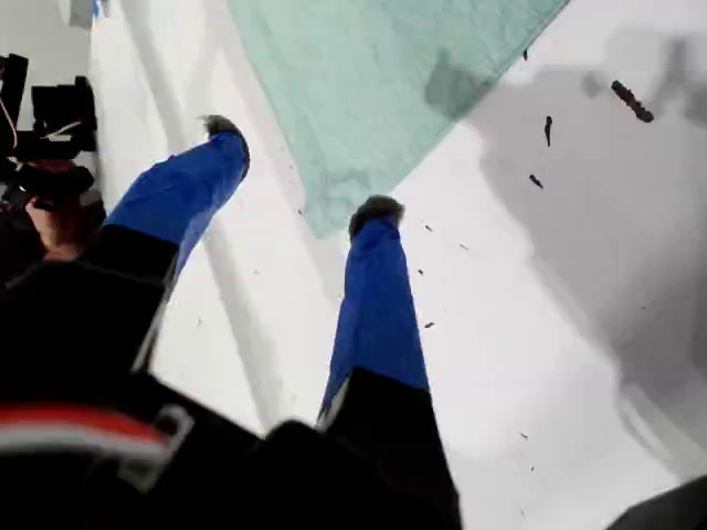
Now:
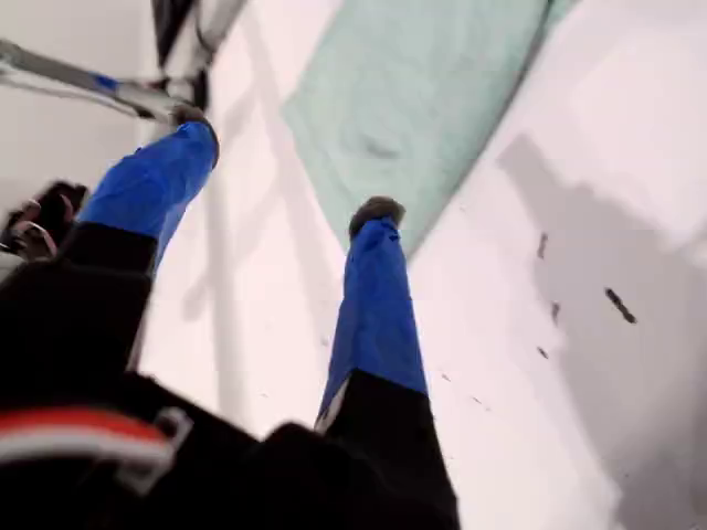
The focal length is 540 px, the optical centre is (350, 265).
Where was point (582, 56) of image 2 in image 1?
out of view
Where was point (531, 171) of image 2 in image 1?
out of view
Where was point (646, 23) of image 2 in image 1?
out of view
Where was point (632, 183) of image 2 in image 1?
out of view
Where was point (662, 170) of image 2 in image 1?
out of view
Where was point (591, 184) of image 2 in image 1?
out of view
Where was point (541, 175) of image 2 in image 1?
out of view
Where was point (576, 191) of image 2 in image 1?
out of view
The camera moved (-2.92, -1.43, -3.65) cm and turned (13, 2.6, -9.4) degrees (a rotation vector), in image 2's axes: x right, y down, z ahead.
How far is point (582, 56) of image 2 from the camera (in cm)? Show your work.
In image 1: out of view, so can't triangulate
Depth by eye ≈ 21.5 cm
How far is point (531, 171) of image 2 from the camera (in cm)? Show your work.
In image 1: out of view, so can't triangulate
Depth by eye ≈ 23.0 cm
